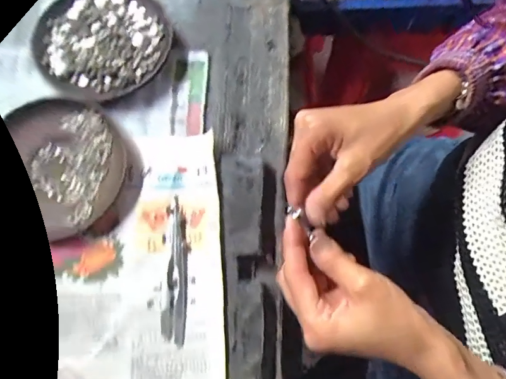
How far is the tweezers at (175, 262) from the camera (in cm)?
29.5
